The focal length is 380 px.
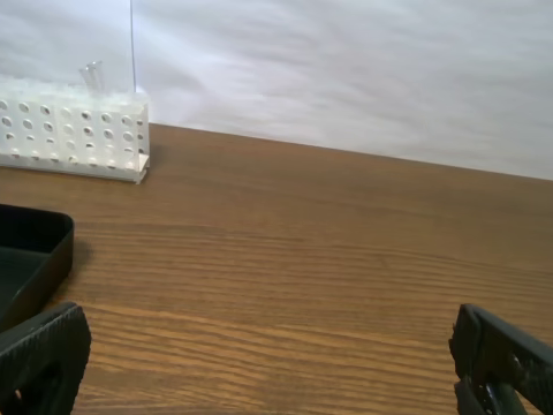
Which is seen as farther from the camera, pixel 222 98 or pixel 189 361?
pixel 222 98

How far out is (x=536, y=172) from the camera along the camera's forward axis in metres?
0.660

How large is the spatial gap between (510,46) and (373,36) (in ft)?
0.653

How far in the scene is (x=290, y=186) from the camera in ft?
1.663

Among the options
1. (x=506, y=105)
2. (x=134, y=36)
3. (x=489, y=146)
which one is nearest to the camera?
(x=134, y=36)

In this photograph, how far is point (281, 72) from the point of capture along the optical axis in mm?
571

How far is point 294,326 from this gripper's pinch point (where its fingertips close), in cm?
22.5

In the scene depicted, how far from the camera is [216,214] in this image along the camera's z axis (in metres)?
0.427

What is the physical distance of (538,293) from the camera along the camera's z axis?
0.399 m

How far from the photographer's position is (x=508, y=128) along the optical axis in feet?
2.017

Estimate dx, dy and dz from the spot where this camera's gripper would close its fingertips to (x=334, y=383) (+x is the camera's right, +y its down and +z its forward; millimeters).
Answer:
(43, 99, 176)

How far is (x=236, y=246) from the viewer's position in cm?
38.6

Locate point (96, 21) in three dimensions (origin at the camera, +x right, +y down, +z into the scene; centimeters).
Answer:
(-25.9, -26.7, 53.4)

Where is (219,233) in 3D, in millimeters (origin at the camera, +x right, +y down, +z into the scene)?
(-61, 28, 400)

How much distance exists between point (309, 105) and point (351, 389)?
439 mm

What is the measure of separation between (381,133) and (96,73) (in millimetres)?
428

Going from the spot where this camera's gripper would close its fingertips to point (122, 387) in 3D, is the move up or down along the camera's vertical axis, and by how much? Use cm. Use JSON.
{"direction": "down", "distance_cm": 8.9}

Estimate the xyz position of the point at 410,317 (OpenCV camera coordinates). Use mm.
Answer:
(122, 100, 341)

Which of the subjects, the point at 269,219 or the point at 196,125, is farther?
the point at 196,125

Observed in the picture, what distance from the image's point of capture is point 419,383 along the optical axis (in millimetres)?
285

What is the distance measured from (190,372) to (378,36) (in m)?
0.500

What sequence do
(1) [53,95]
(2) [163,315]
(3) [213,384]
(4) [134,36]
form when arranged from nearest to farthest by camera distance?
1. (3) [213,384]
2. (2) [163,315]
3. (1) [53,95]
4. (4) [134,36]

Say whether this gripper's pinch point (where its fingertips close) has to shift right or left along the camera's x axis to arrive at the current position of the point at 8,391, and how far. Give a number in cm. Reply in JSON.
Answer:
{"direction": "left", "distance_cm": 5.0}

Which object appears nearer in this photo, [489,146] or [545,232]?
[545,232]

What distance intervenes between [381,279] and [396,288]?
0.017 meters

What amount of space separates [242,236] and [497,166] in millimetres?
501

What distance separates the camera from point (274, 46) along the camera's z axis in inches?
21.71
